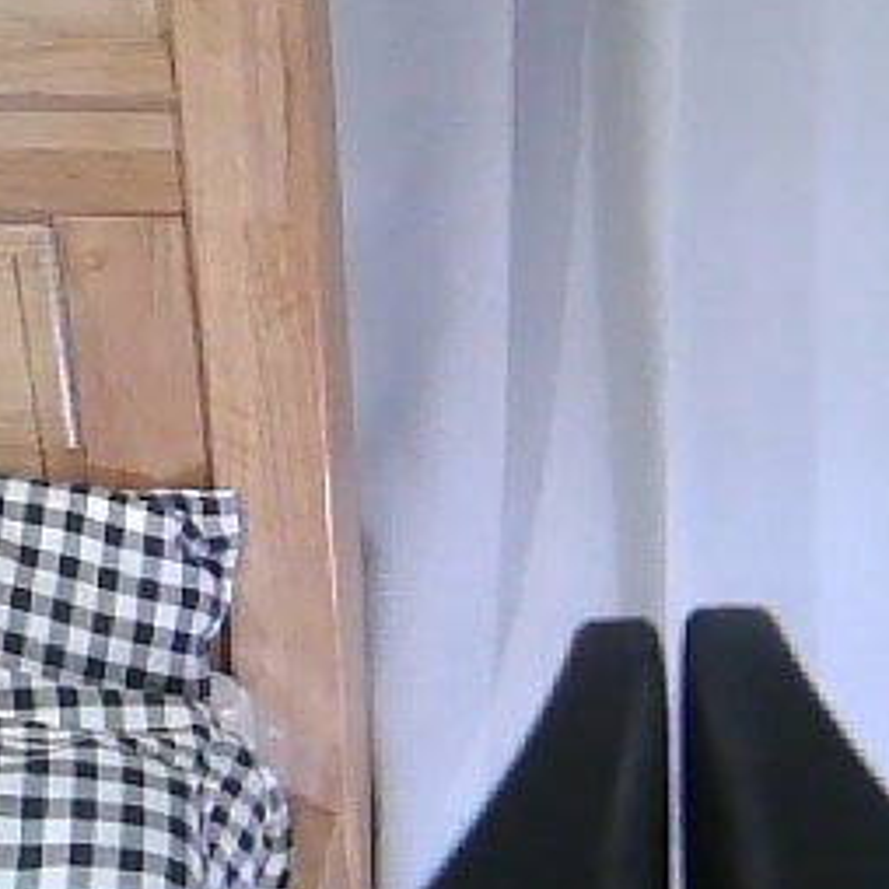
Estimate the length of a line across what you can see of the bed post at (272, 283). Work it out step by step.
True size ≈ 6.8 cm
Edge pixels: (196, 290), (339, 278)
Size in pixels = √((339 − 196)² + (290 − 278)²) = 144 px
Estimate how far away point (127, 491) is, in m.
0.89
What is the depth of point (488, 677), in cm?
101.1
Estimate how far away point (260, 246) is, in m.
0.82
